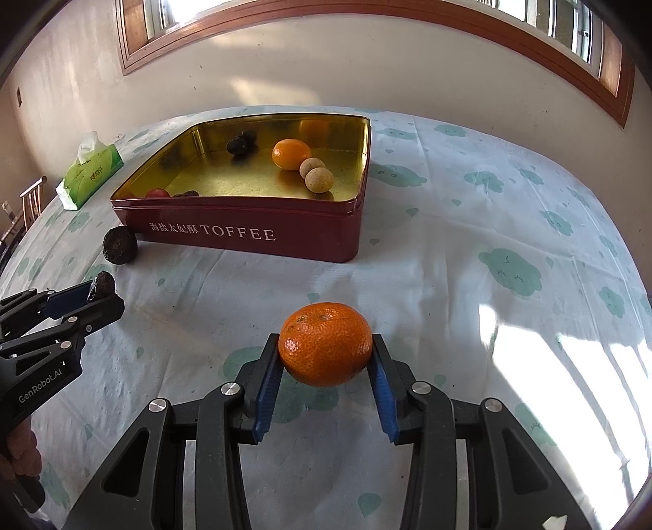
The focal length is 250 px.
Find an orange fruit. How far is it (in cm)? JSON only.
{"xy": [324, 341], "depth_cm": 9.5}
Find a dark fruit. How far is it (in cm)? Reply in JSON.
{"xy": [121, 244], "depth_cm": 17.0}
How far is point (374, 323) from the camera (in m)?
0.147
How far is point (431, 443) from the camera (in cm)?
5.0
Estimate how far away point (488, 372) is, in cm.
12.3
